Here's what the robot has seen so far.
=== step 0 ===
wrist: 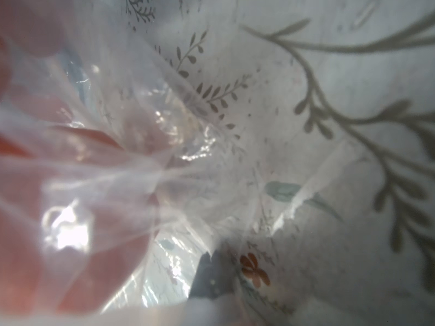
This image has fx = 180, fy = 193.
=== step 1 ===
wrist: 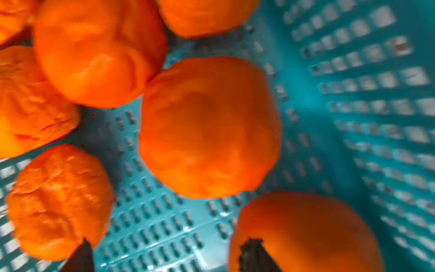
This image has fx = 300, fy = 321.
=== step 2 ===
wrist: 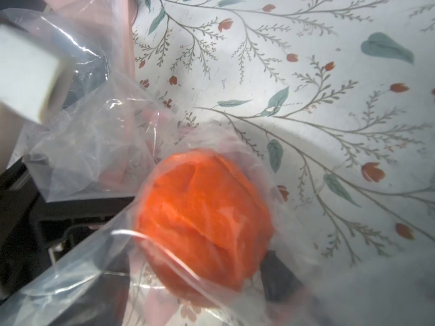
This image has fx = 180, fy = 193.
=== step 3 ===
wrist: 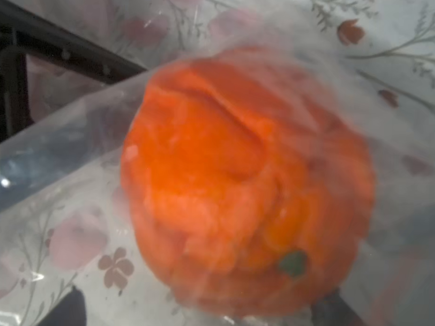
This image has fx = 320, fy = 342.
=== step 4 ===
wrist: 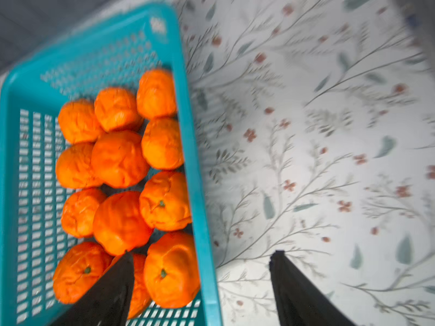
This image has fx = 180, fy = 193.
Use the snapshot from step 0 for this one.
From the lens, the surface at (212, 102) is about 8.3 centimeters away.
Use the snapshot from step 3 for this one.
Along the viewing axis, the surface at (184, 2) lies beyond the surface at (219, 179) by 7.3 centimeters.
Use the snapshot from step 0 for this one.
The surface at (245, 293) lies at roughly 8.4 centimeters from the camera.
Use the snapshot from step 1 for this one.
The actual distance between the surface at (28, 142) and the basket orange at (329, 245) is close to 16.4 centimeters.
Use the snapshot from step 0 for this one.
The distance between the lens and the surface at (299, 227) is 6.1 centimeters.
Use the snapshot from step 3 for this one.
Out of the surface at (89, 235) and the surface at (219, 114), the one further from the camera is the surface at (89, 235).
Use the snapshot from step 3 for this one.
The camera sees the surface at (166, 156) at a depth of 8.9 centimeters.
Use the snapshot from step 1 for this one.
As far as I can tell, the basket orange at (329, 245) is 15.0 centimeters from the camera.
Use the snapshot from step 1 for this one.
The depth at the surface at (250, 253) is 9.5 centimeters.
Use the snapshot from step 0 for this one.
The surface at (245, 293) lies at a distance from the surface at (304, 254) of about 3.8 centimeters.
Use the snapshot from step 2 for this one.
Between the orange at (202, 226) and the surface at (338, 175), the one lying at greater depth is the surface at (338, 175).
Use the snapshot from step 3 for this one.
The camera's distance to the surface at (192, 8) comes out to 15.6 centimeters.
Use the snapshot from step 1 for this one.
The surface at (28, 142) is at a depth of 16.6 centimeters.
